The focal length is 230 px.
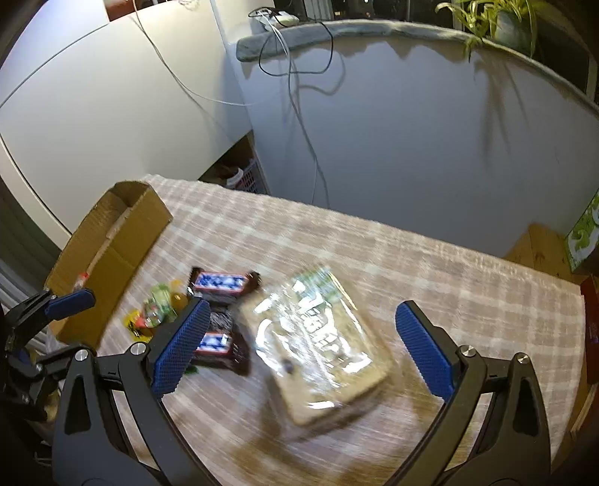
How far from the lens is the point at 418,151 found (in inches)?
20.02

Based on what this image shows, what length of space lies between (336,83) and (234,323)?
21.97 inches

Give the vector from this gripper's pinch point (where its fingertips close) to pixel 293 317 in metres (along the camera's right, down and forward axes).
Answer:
(-0.006, 0.020, 0.027)

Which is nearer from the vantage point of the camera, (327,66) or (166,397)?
(166,397)

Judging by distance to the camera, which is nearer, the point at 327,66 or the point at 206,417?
the point at 206,417

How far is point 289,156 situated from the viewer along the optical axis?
75.2cm

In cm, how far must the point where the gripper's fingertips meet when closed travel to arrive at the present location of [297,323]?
3.3

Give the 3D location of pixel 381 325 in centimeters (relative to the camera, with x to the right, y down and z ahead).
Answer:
(6.7, 7.3, 17.3)

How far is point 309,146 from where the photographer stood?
2.217 feet

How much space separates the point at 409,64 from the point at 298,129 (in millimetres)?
382

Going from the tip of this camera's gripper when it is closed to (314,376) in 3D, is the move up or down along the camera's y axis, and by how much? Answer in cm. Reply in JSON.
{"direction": "down", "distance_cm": 5.4}

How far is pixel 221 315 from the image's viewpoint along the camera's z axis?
194mm

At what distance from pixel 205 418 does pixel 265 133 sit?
2.521ft

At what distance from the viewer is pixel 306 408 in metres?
0.12

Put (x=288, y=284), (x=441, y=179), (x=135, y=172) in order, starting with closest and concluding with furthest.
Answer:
(x=288, y=284)
(x=135, y=172)
(x=441, y=179)

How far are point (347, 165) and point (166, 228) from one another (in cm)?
54.0

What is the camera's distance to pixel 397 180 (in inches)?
24.04

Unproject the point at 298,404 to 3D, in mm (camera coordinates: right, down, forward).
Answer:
(-1, 108, 121)

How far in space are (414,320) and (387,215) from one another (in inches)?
27.59

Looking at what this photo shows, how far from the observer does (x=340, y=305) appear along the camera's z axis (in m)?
0.15

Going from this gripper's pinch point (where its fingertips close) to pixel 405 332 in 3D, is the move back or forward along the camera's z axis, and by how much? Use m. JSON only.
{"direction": "back", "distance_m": 0.032}

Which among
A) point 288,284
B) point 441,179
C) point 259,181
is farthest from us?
point 259,181

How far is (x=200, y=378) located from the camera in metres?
0.17

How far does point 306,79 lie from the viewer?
49.8cm

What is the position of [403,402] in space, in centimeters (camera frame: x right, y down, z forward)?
(7.9, 12.6, 12.9)

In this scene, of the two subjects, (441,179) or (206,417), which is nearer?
(206,417)

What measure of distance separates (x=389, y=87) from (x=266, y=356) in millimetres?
556
